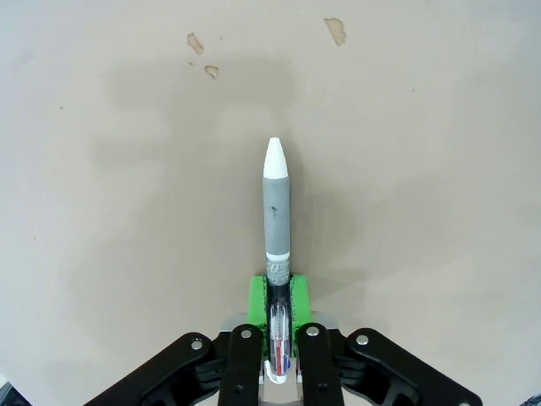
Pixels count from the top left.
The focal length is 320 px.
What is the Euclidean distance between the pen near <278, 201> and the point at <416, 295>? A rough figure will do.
10 cm

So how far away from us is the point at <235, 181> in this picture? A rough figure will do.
14 cm

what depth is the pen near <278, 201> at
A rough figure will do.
13 cm

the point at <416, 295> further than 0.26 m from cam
no

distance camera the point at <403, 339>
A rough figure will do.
17 cm

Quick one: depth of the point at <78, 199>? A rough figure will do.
14 cm

